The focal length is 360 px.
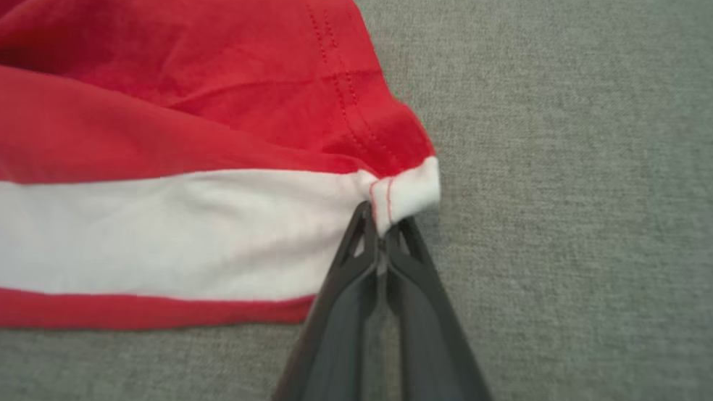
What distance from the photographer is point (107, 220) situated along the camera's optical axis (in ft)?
0.351

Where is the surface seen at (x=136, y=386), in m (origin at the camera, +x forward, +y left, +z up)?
(0.091, 0.054, -0.045)

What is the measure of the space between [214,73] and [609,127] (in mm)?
131

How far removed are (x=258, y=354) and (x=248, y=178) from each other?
0.048 m

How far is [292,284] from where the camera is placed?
9.5 cm

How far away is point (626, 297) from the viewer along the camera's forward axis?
0.288ft

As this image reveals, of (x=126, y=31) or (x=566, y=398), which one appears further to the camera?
(x=126, y=31)

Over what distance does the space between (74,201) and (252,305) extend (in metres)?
0.067

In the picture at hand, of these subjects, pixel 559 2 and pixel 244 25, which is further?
pixel 559 2

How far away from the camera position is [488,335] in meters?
0.087

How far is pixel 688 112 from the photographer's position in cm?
11.2

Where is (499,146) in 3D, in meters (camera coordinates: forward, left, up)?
(0.111, -0.045, 0.017)

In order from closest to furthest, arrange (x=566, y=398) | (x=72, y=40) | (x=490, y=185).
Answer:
(x=566, y=398)
(x=490, y=185)
(x=72, y=40)

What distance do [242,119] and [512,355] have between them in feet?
0.340

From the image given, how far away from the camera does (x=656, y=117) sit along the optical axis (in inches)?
4.40

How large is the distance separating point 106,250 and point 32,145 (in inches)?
1.74

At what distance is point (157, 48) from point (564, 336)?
5.92 inches

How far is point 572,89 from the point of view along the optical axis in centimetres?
12.0

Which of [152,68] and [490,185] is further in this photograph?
[152,68]

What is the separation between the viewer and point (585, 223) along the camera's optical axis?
3.81 inches

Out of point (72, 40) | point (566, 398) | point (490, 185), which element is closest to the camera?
point (566, 398)

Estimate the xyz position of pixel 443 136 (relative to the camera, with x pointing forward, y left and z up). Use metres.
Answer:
(0.115, -0.028, 0.021)

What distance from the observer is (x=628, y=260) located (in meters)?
0.091
